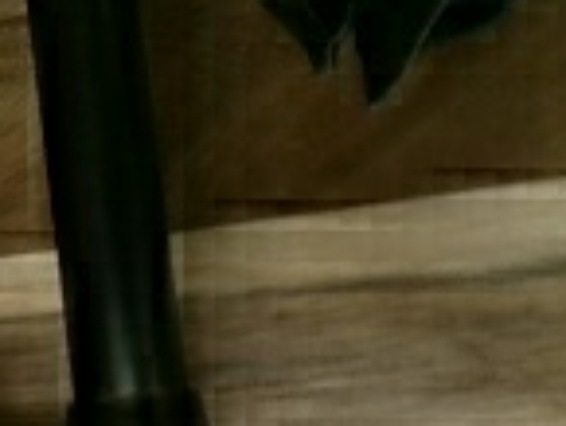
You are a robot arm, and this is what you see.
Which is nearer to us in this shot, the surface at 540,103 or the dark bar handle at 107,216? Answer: The dark bar handle at 107,216
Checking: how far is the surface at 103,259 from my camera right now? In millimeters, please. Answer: 221 millimeters
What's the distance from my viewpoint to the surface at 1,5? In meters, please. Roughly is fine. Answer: 0.30 meters
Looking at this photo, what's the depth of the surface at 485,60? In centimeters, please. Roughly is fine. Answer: 29 centimeters
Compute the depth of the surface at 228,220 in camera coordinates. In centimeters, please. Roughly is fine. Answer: 29 centimeters
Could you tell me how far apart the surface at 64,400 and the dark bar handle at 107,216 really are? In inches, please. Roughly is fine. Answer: 3 inches
